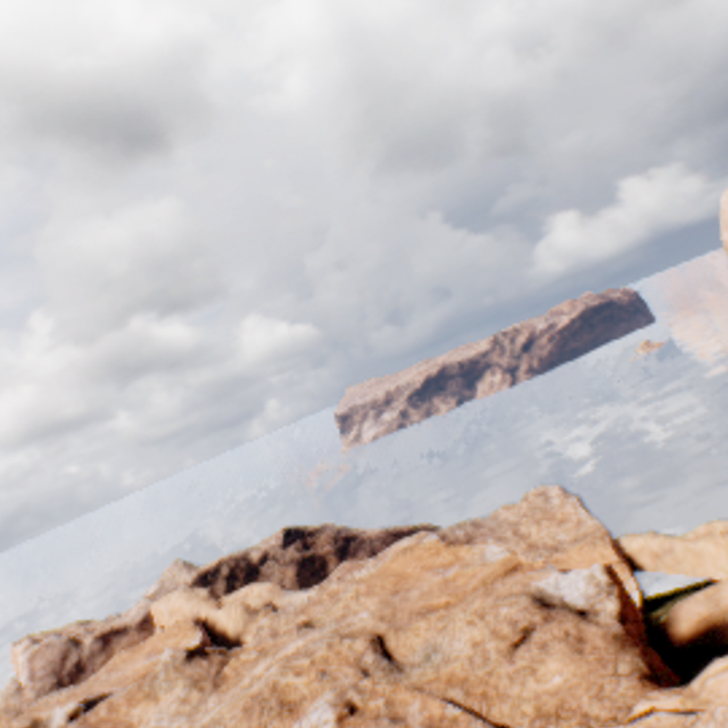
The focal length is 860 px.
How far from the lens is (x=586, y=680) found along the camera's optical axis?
4000cm

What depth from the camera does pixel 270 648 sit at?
61.8 meters

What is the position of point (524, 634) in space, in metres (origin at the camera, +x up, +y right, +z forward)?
(-12.64, 7.29, 43.19)

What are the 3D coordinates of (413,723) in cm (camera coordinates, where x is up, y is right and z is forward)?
(-1545, 189, 3960)

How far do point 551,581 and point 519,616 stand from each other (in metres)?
3.88

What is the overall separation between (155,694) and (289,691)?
18.6 metres

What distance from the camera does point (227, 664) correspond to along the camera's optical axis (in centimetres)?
6129

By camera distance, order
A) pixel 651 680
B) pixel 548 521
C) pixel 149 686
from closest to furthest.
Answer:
pixel 651 680 → pixel 149 686 → pixel 548 521

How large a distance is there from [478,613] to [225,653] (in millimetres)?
25216

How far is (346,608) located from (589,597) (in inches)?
790

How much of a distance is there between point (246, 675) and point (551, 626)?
24.1 meters

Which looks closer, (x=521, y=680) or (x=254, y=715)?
(x=521, y=680)

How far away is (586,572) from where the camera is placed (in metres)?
45.8

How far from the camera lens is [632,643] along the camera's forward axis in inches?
1636

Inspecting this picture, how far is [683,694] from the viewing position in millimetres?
30825

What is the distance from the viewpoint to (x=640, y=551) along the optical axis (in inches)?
2720

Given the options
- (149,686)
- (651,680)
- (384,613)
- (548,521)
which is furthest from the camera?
(548,521)

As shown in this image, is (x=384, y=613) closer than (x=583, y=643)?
No

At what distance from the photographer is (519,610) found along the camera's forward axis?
44400 millimetres

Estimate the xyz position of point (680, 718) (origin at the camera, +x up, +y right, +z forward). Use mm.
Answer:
(-9465, 8374, 25340)

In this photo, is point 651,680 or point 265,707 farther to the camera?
point 265,707

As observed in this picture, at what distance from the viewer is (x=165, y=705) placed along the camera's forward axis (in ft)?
189

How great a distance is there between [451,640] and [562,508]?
35285mm
